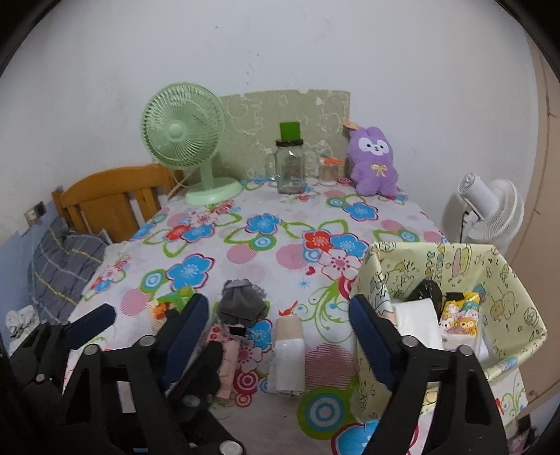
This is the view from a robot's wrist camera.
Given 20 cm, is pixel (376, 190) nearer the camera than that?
Nope

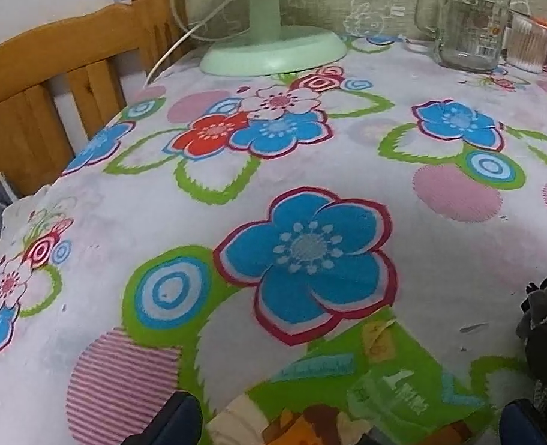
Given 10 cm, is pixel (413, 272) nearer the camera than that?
Nope

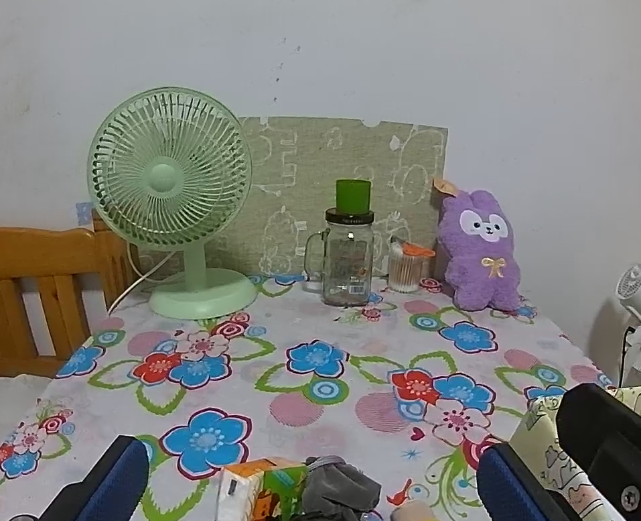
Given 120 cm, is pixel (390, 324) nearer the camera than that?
Yep

